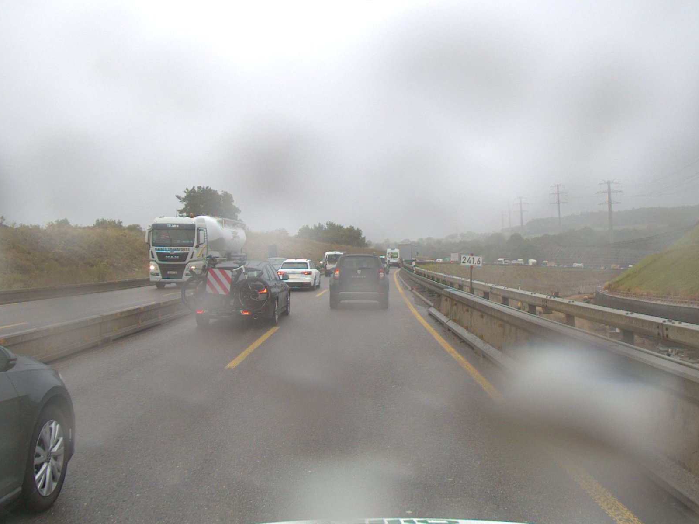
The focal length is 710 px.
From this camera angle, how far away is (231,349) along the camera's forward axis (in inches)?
564

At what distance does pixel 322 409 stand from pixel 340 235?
532 inches

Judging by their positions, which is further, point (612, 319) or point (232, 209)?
point (232, 209)

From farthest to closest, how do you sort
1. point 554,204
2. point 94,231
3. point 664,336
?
point 94,231 > point 554,204 > point 664,336

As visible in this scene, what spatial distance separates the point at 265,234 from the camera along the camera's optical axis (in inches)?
570

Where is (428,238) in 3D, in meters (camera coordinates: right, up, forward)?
(1.90, 0.54, 16.98)

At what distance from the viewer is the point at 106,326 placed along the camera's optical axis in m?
13.0

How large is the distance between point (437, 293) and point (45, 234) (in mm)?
42459

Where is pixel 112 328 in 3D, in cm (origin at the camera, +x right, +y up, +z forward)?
(-451, -120, 1356)

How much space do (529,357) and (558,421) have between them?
1558 millimetres

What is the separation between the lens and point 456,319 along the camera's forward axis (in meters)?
14.5

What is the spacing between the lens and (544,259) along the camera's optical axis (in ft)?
54.0

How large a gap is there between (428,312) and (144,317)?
656cm

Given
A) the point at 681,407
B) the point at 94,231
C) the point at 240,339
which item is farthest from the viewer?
the point at 94,231

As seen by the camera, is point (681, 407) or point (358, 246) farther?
point (358, 246)

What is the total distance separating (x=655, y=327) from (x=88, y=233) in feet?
187

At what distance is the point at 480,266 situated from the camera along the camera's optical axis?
55.3ft

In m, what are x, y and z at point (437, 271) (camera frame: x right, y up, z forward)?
(2.11, -0.22, 16.91)

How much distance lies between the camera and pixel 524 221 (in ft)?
54.2

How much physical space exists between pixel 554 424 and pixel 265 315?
8.57 meters

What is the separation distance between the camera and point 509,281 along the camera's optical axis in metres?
16.7

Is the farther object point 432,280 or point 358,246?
point 358,246

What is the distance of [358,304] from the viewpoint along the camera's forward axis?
67.3ft
